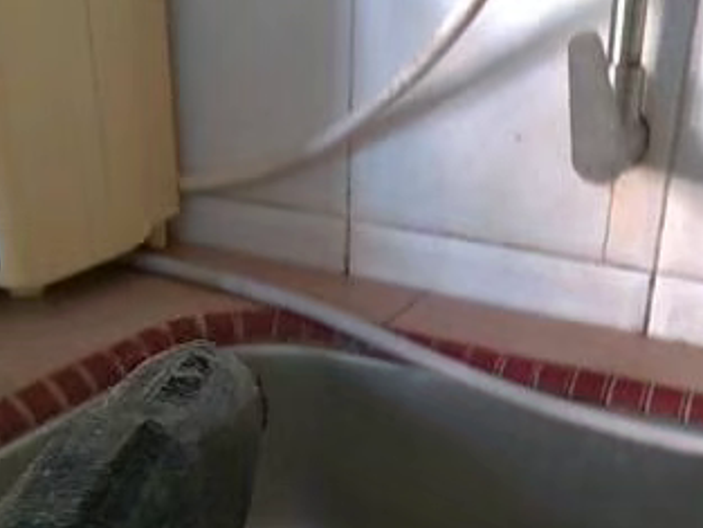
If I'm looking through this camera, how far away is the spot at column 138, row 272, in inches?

22.4 inches

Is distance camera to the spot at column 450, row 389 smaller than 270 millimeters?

No

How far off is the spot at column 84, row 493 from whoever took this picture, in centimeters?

6.9 centimeters

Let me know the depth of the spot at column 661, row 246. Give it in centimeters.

48.8 centimeters

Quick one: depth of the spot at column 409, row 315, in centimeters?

52.3 centimeters

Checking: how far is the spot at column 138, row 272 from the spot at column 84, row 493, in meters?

0.511 meters

